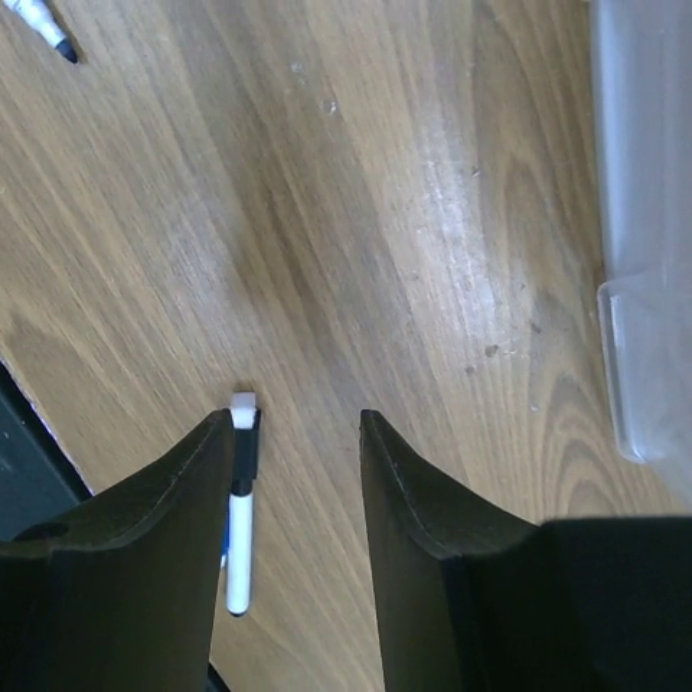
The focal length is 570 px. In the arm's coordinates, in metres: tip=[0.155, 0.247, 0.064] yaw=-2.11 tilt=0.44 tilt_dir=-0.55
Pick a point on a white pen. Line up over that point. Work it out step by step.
White pen: pixel (52, 32)
Where the gripper would land: (299, 341)
Gap right in the picture: about -0.064 m
Gap up in the picture: about 0.095 m
Picture right, in the arm's axes = (cos(yaw), sin(yaw)) = (cos(-2.11), sin(-2.11)) = (-0.513, -0.858)
Picture up, in the arm's axes = (-sin(yaw), cos(yaw)) = (0.858, -0.513)
Move = gap right * picture right + gap up * picture up = -0.064 * (-0.513, -0.858) + 0.095 * (0.858, -0.513) = (0.114, 0.006) m
New position = tip + move = (0.155, 0.247) + (0.114, 0.006) = (0.269, 0.253) m
Length of the move = sqrt(0.114^2 + 0.006^2) = 0.114 m
Lined up to begin with (within 0.02 m)? 0.114 >= 0.02, so no
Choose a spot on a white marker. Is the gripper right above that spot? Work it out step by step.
White marker: pixel (245, 414)
Where the gripper would land: (299, 341)
Gap right in the picture: about -0.019 m
Gap up in the picture: about -0.022 m
Picture right, in the arm's axes = (cos(yaw), sin(yaw)) = (cos(-2.11), sin(-2.11)) = (-0.513, -0.858)
Picture up, in the arm's axes = (-sin(yaw), cos(yaw)) = (0.858, -0.513)
Move = gap right * picture right + gap up * picture up = -0.019 * (-0.513, -0.858) + (-0.022) * (0.858, -0.513) = (-0.009, 0.028) m
New position = tip + move = (0.155, 0.247) + (-0.009, 0.028) = (0.146, 0.275) m
Length of the move = sqrt((-0.009)^2 + 0.028^2) = 0.029 m
Lined up (within 0.02 m)? 0.029 >= 0.02, so no
